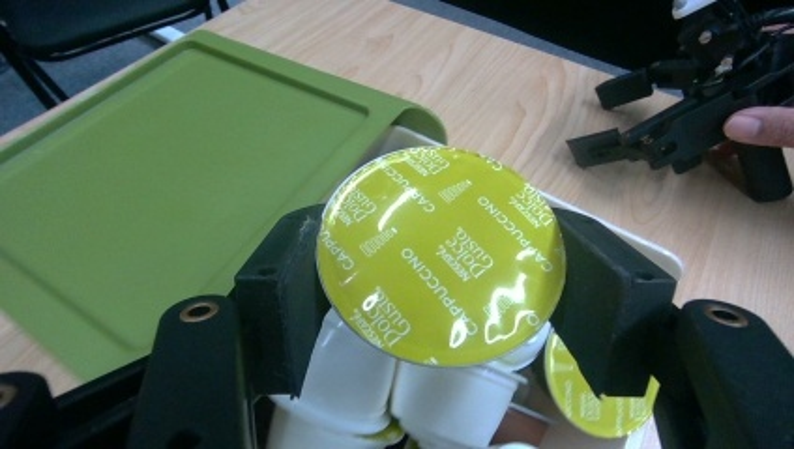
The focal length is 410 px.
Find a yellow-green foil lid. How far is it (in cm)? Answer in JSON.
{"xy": [441, 255], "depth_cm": 7.5}
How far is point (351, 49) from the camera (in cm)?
41.7
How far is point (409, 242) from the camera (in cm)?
7.6
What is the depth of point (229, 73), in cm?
18.6
